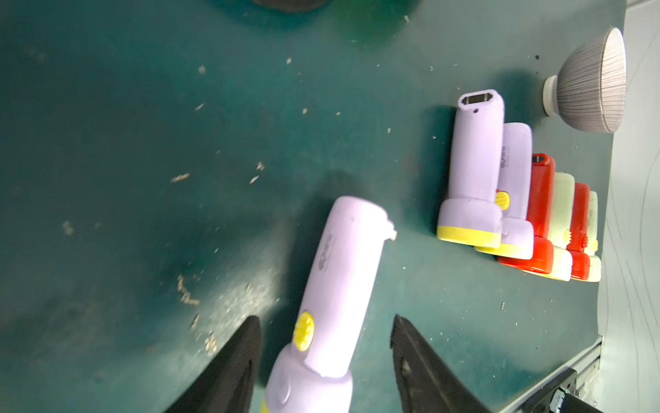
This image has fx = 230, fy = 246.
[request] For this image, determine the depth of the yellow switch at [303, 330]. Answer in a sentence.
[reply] It's roughly 12.2 cm from the lens.
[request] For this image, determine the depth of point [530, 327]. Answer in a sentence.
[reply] It's roughly 32.9 cm from the lens.
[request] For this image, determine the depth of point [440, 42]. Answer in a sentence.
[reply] It's roughly 19.9 cm from the lens.
